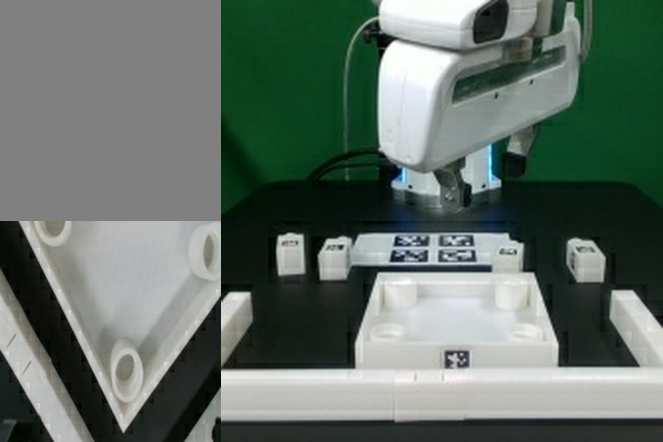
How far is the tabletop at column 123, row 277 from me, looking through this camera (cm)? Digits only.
22.3
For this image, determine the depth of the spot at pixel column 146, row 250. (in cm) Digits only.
22.2
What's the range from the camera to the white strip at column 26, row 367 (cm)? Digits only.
20.3
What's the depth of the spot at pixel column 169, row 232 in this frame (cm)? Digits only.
22.3
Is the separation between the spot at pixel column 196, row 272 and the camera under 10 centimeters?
No.
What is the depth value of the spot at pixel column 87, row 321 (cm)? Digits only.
22.4
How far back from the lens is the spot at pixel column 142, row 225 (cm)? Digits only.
21.9
